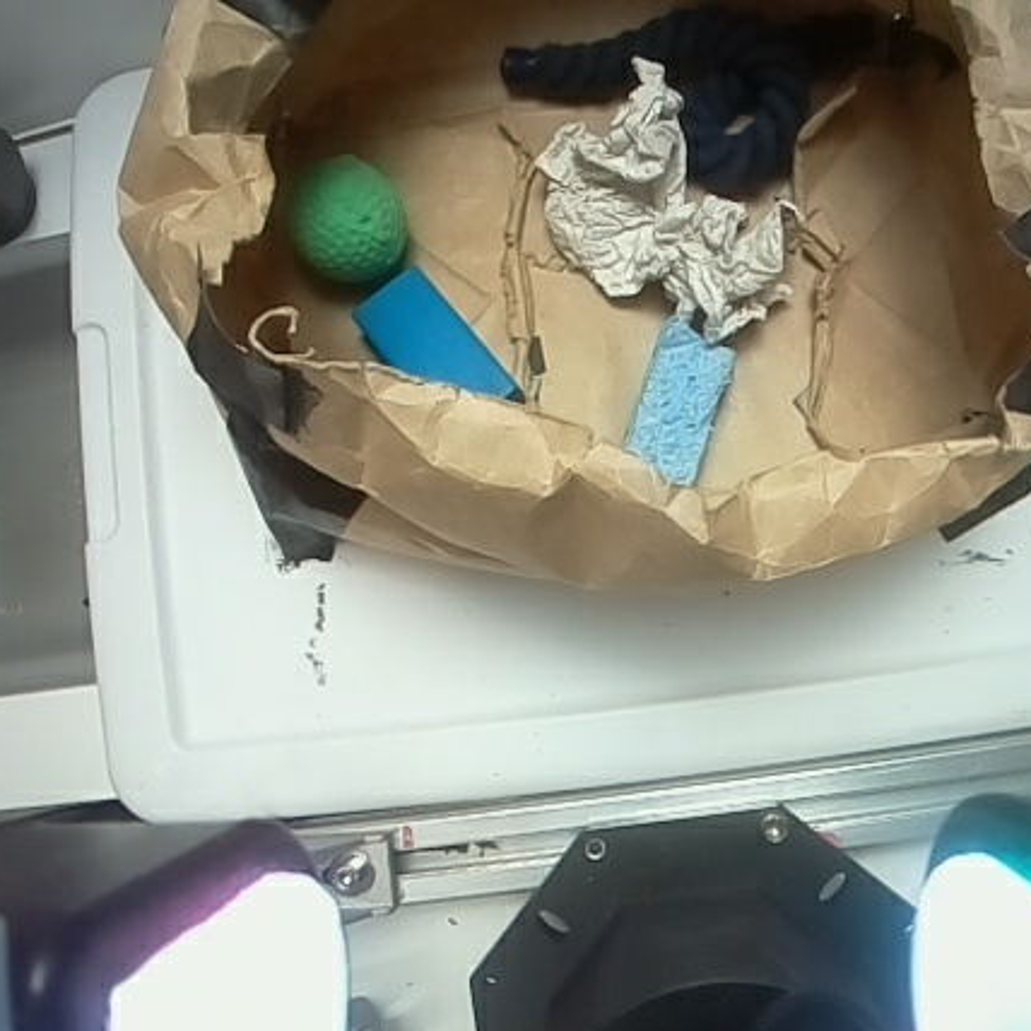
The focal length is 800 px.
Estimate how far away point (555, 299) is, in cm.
29.0
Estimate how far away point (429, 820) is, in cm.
27.9
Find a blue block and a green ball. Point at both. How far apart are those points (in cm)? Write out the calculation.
Blue block: pixel (692, 372), depth ~ 27.2 cm
Green ball: pixel (348, 215), depth ~ 25.5 cm
Gap in the image plane ~ 12.4 cm
Depth gap = 27.2 - 25.5 = 1.7 cm
Straight-line distance = sqrt(gap in the image plane**2 + depth gap**2) = sqrt(12.4**2 + 1.7**2) = 12.5 cm
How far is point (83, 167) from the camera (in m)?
0.300
